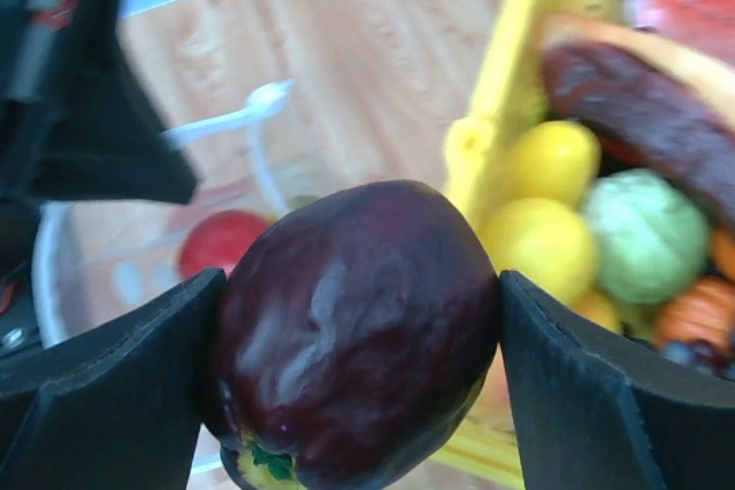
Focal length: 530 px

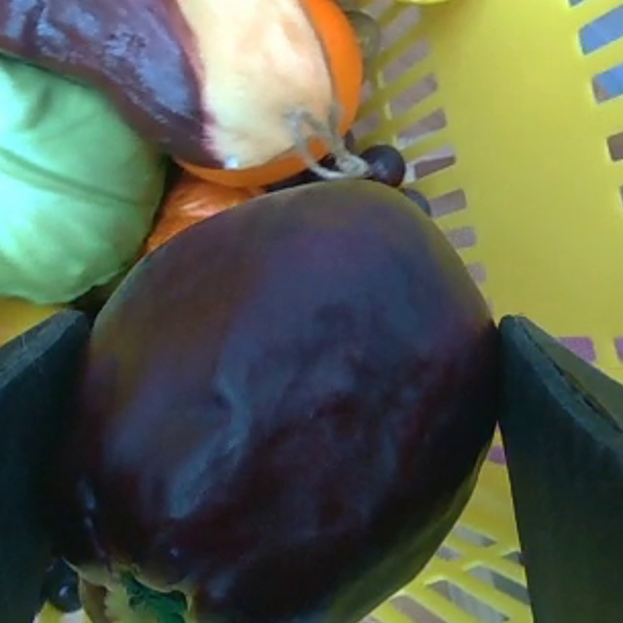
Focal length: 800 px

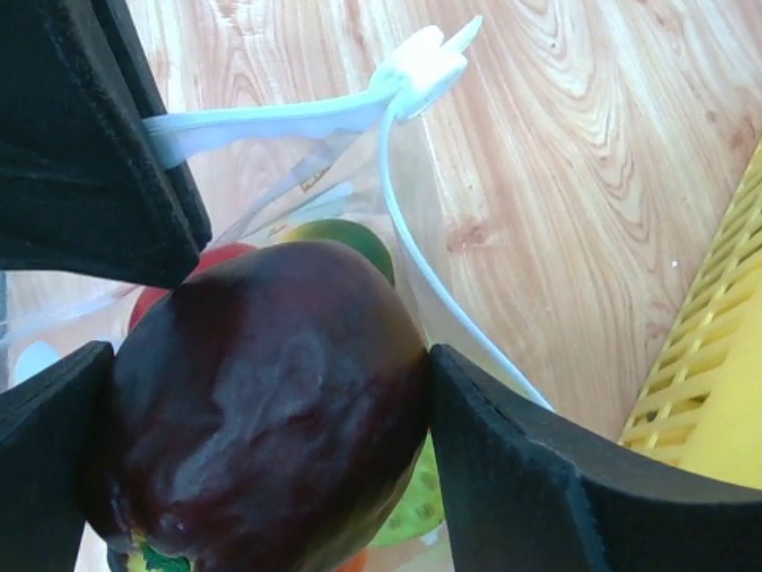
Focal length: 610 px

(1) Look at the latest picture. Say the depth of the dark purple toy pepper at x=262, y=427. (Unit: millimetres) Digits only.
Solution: 112
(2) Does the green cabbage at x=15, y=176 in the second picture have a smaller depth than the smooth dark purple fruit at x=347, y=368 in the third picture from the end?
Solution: No
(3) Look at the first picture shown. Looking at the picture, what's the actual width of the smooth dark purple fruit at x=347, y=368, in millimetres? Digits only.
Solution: 78
